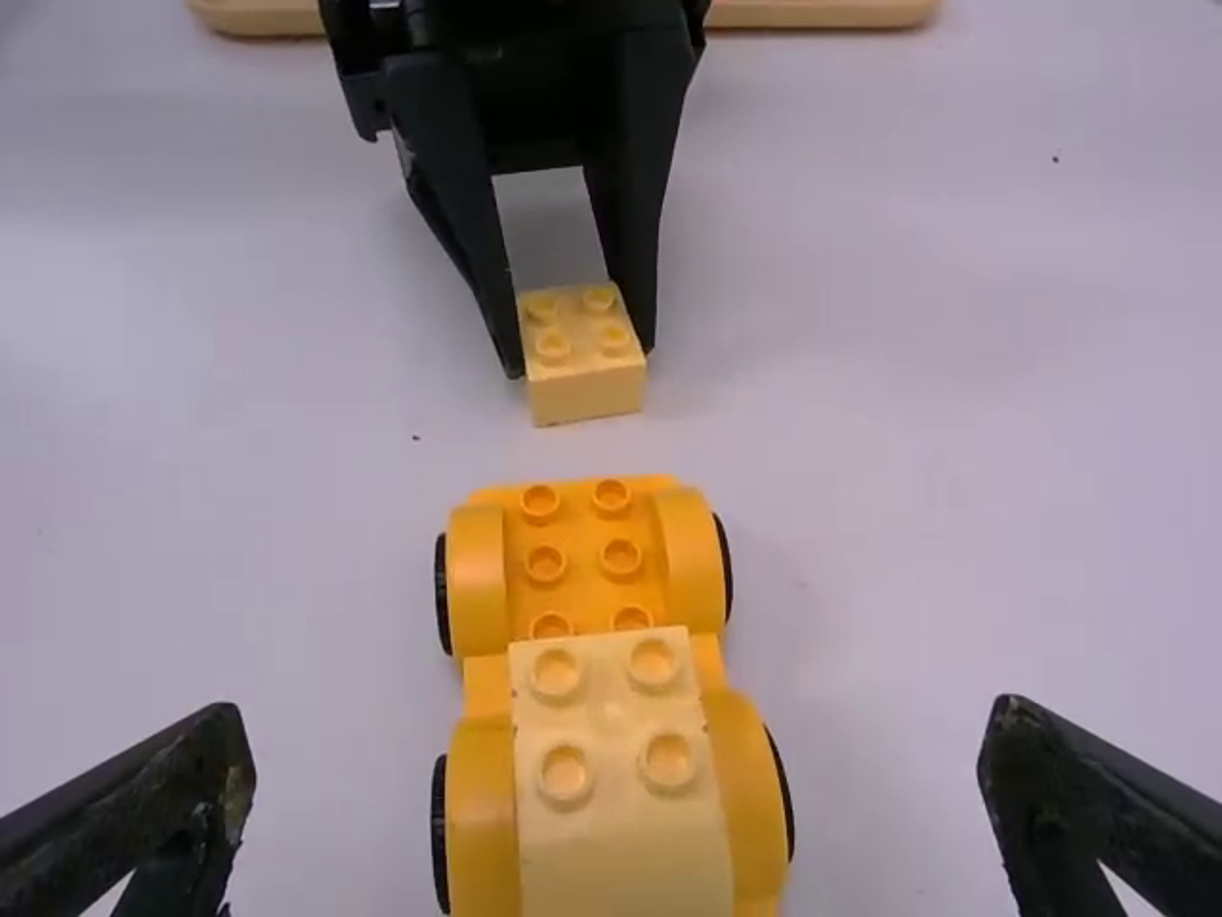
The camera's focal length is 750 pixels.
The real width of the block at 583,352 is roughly 3 cm.
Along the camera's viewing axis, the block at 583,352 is 20 cm out.
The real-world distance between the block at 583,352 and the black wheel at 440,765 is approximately 11 cm.
